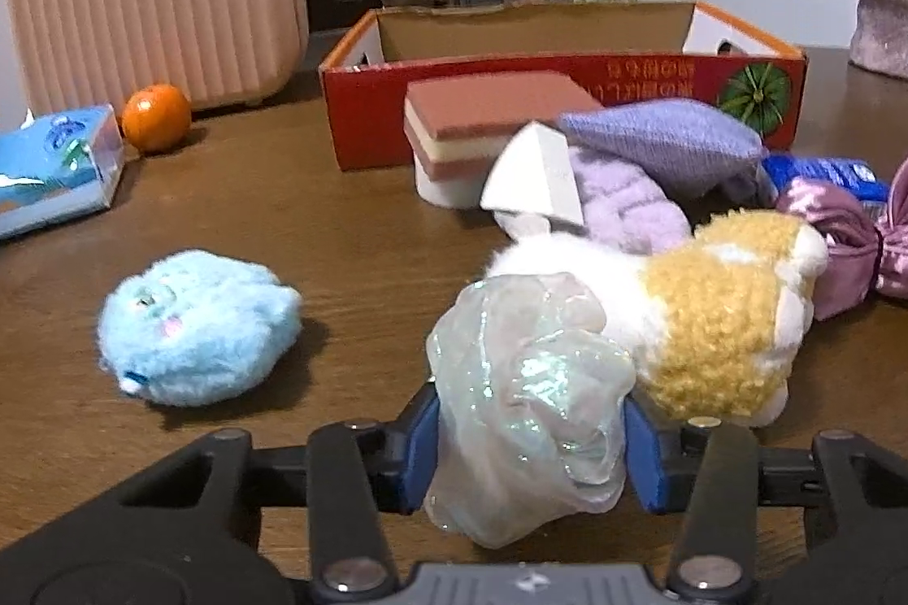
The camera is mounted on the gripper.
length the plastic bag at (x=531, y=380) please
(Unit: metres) 0.059 metres
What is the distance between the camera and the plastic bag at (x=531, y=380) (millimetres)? 122 millimetres
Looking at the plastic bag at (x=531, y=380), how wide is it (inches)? 1.5 inches
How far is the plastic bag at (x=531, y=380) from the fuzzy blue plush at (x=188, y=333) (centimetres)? 14.4 centimetres
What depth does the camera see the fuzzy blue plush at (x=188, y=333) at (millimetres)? 194 millimetres
